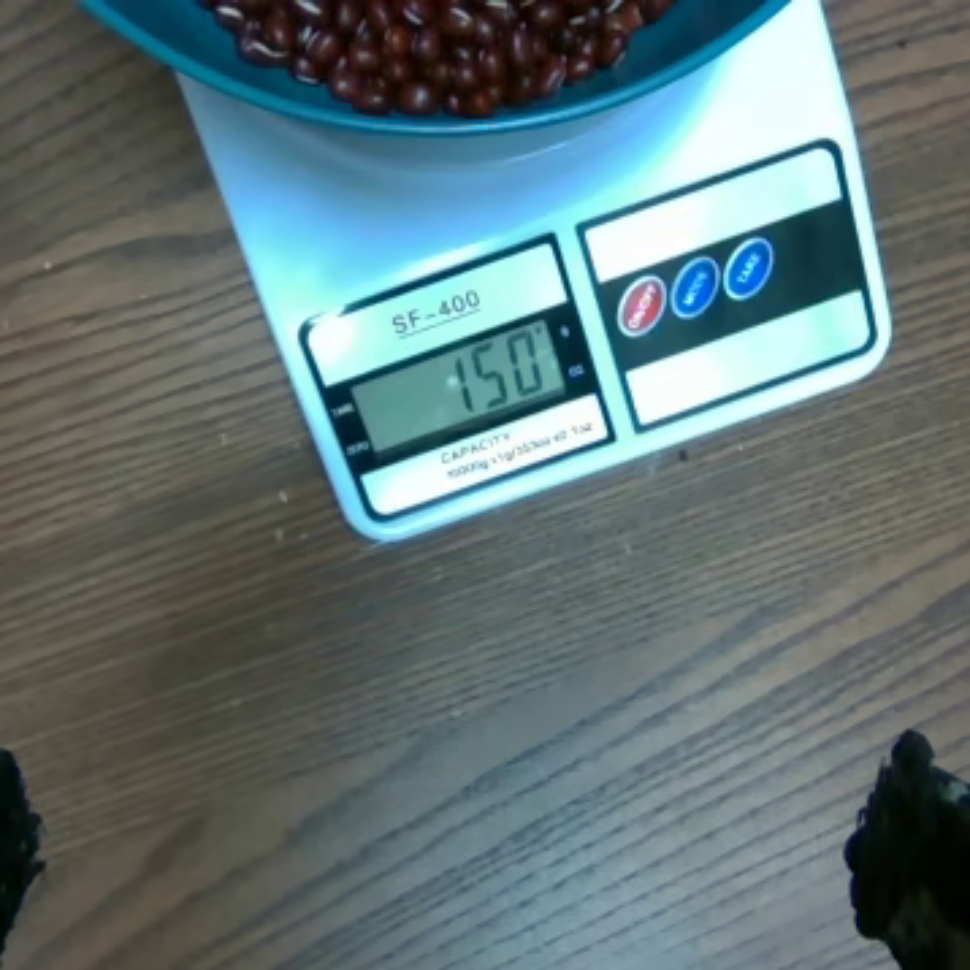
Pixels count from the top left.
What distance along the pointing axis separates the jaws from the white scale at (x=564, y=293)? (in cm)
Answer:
15 cm.
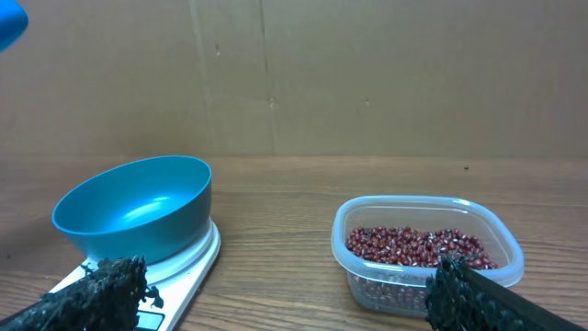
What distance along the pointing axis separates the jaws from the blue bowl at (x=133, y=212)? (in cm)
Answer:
26 cm.
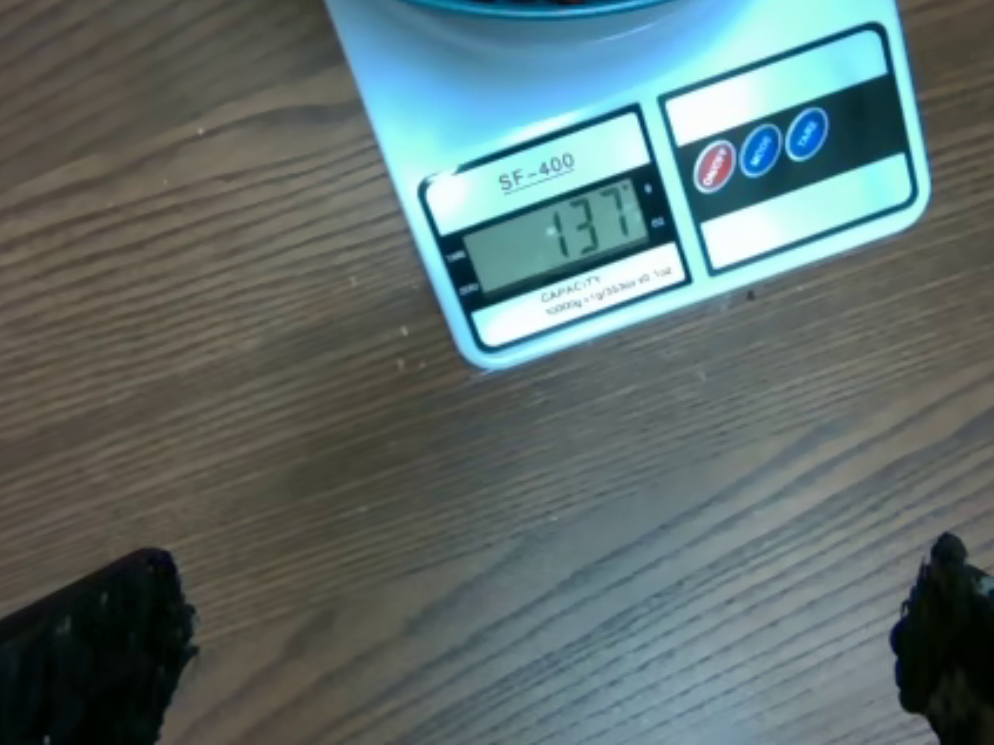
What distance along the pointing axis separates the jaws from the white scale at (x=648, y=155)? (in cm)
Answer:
15 cm.
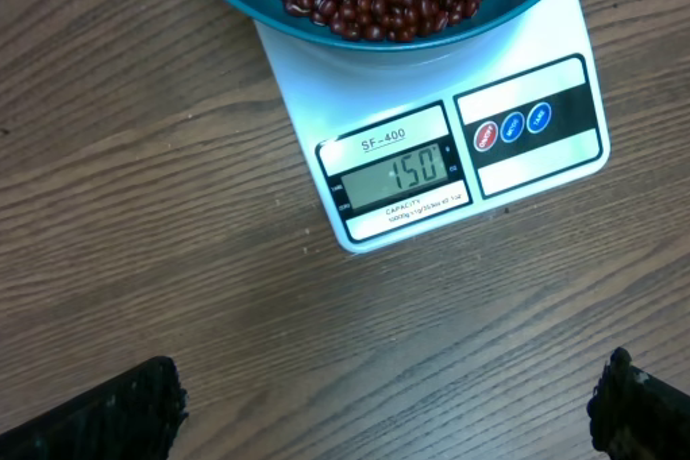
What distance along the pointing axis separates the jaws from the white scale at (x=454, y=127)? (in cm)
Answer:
15 cm.
